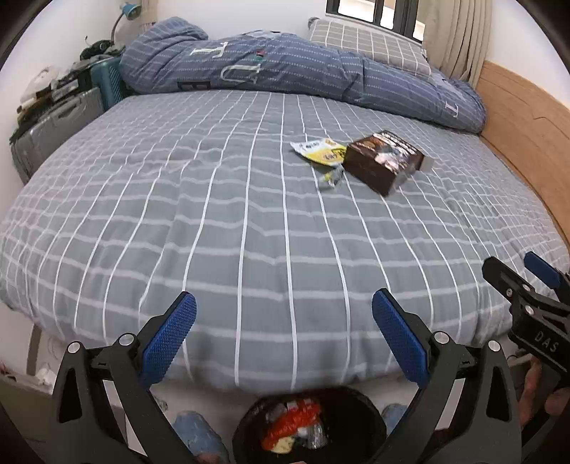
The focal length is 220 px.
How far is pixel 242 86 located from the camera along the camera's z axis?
69.6 cm

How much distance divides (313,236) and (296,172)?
4.93 inches

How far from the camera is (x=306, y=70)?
0.62m

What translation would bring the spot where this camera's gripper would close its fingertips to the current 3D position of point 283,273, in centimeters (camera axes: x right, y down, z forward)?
(0.1, 0.0, 6.6)

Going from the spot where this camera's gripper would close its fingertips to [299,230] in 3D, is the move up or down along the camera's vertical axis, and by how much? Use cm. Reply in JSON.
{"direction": "up", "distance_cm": 3.9}

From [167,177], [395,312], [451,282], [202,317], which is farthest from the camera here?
[167,177]

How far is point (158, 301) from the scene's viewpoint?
0.17 meters

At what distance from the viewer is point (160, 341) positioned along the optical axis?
7.2 cm

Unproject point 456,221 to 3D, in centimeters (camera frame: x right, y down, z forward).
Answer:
(29.3, -2.2, 28.3)

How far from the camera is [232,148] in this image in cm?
34.6

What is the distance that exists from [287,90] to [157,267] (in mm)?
781

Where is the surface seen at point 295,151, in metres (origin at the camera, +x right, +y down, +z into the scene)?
(0.022, -0.142, 0.358)

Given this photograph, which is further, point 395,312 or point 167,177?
point 167,177

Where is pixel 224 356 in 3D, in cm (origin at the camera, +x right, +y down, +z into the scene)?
(-4.8, 10.1, 15.7)

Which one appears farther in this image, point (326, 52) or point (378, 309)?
point (326, 52)

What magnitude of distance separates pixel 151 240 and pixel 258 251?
118mm

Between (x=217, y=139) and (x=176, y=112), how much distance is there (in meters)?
0.29

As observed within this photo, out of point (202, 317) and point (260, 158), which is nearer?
point (202, 317)

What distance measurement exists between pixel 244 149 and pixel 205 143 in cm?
8.1

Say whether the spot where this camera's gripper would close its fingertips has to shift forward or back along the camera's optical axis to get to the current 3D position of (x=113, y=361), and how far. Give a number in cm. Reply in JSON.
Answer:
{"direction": "back", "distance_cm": 8.1}

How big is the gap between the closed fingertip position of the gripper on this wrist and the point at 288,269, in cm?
6.9

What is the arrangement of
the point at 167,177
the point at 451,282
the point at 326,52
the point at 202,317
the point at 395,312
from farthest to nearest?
1. the point at 326,52
2. the point at 167,177
3. the point at 451,282
4. the point at 202,317
5. the point at 395,312

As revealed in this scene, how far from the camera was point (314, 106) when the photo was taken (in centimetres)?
61.8

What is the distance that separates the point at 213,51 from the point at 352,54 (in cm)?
53.9

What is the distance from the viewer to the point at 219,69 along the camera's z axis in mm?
636

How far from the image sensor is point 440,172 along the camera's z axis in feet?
1.30

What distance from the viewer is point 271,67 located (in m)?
0.62
